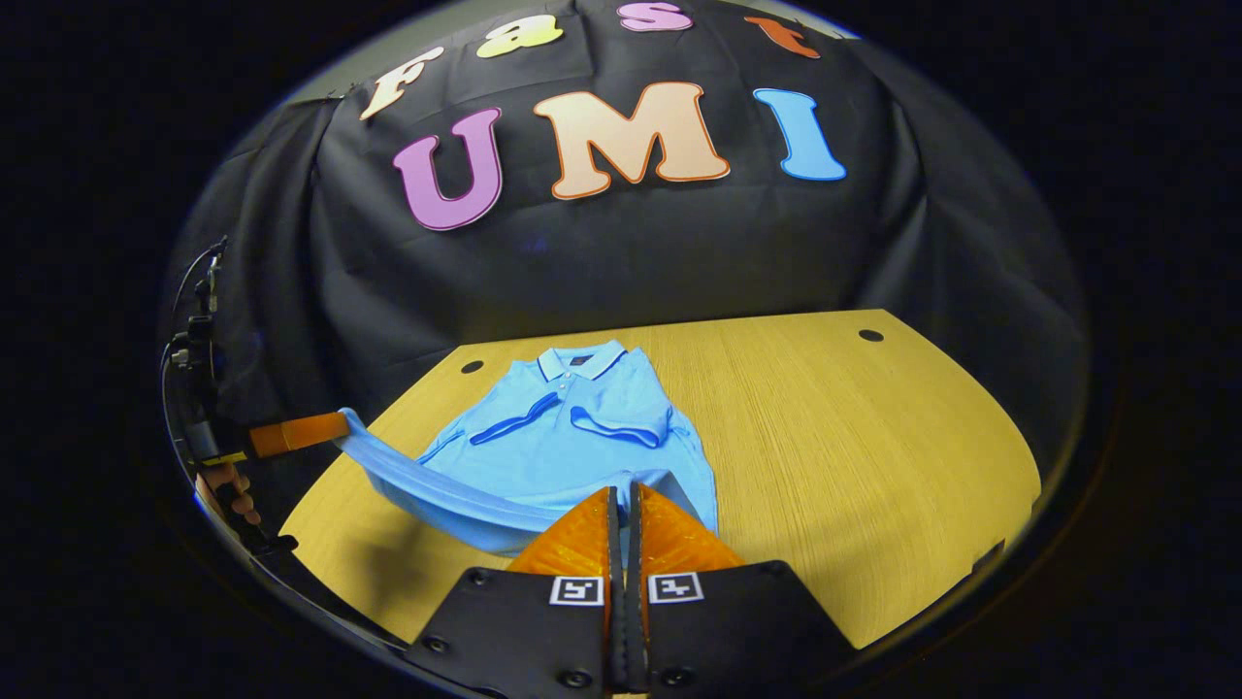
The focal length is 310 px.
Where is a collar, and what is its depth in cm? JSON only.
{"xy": [605, 352], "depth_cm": 56.0}
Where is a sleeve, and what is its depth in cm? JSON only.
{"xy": [627, 414], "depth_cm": 37.6}
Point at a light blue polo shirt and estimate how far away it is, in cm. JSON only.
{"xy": [575, 428], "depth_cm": 38.5}
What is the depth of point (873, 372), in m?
0.362
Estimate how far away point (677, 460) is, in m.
0.310
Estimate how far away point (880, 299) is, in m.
0.581
